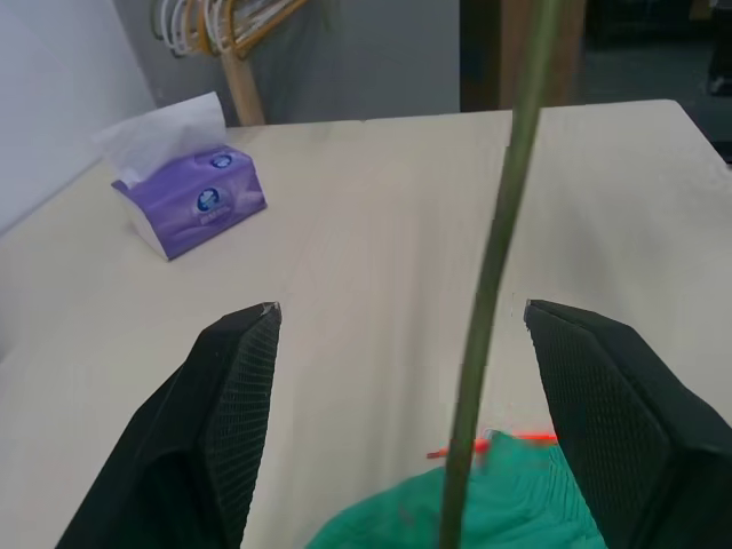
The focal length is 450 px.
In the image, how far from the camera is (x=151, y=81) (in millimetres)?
753

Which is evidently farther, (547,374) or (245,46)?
(245,46)

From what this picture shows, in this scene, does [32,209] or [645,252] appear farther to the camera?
[32,209]

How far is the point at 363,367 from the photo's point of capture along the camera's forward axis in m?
0.303

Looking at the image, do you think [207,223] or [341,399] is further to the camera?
[207,223]

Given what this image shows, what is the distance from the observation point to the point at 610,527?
0.229 feet

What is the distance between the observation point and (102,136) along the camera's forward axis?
37.5 centimetres

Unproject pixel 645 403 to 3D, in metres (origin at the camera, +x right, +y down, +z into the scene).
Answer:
(0.039, 0.018, 0.063)

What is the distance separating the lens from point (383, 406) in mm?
278

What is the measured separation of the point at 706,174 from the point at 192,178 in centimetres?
48.2

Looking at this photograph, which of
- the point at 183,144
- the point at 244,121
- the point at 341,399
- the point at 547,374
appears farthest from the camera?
the point at 244,121

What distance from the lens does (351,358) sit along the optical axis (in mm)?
310

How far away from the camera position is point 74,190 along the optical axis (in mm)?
577

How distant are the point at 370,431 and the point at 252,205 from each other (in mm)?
284

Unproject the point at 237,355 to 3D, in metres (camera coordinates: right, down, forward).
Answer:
(-0.021, 0.013, 0.074)

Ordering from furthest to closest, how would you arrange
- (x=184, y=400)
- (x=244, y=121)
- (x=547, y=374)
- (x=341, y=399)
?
(x=244, y=121) > (x=341, y=399) > (x=547, y=374) > (x=184, y=400)

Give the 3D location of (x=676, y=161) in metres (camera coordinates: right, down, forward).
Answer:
(0.308, -0.114, 0.443)

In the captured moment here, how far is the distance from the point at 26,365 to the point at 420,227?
0.343 m

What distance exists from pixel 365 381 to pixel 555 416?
21.3 cm

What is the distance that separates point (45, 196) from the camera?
569 mm

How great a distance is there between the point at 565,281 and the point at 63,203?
0.576 meters

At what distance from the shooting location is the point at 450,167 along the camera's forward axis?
0.494m

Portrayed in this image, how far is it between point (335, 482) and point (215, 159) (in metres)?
0.321
